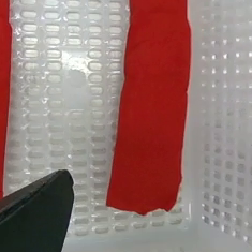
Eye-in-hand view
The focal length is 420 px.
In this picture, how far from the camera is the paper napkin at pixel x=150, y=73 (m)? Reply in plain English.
I'd estimate 0.316 m.
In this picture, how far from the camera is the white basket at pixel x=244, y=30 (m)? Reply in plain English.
I'd estimate 0.286 m.
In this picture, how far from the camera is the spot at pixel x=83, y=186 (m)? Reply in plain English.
I'd estimate 0.352 m.
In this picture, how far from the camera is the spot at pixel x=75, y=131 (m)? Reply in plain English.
I'd estimate 0.346 m.
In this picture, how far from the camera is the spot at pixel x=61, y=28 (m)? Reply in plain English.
I'd estimate 0.337 m.
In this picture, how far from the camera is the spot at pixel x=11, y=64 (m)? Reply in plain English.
I'd estimate 0.333 m.
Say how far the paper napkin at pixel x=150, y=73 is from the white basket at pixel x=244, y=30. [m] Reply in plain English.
Roughly 0.076 m.
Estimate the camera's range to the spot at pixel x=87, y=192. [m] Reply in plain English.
Roughly 0.353 m from the viewpoint.
